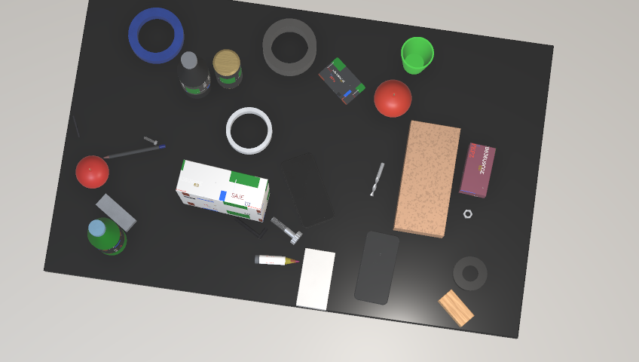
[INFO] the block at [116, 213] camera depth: 3.05 m.
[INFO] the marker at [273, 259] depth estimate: 3.04 m.
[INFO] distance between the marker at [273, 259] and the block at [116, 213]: 0.33 m.
